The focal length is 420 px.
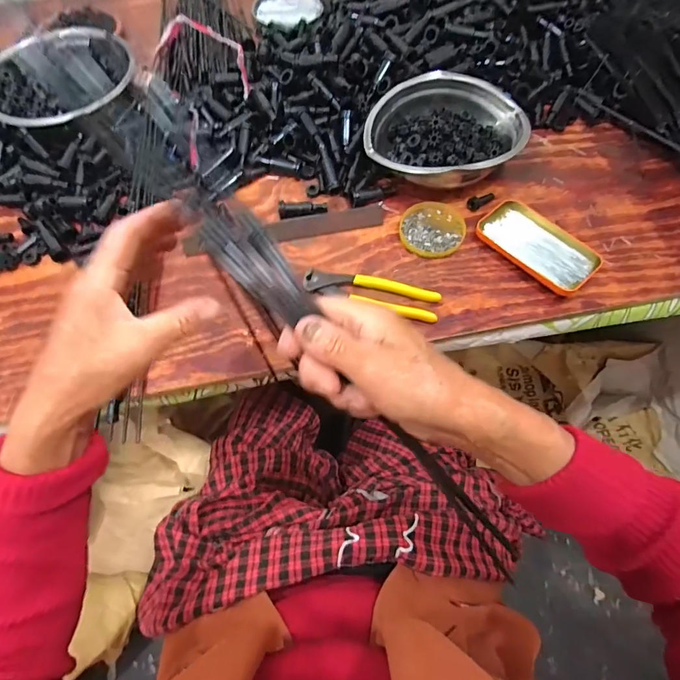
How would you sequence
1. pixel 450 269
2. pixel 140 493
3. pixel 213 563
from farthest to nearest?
1. pixel 140 493
2. pixel 450 269
3. pixel 213 563

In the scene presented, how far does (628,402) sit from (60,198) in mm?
1254

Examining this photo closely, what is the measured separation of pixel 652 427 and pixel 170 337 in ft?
3.92

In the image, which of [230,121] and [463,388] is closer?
[463,388]

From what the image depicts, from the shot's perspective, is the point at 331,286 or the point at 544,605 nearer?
the point at 331,286

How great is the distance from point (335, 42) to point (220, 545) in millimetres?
705

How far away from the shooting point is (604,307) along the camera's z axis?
0.51 m

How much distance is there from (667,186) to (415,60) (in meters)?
0.40

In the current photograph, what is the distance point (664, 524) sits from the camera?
0.24 metres

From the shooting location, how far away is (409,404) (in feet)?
0.78

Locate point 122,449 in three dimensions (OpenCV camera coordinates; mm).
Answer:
(-407, 205, 781)

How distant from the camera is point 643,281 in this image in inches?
20.33

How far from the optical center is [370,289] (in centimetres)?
51.2

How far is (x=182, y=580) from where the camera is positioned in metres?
0.47

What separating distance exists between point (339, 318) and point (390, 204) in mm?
365

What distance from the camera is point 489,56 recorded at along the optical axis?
615mm

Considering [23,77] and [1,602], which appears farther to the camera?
[23,77]

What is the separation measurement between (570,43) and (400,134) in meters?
0.31

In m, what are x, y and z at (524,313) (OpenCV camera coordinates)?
(0.220, -0.032, 0.498)

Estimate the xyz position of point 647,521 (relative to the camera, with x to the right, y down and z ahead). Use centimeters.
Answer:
(17.7, 10.4, 24.0)

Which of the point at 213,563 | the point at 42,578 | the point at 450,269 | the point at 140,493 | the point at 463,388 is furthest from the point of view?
the point at 140,493

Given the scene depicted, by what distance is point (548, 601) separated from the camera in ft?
3.32

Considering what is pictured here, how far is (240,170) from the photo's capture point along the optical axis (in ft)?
1.97
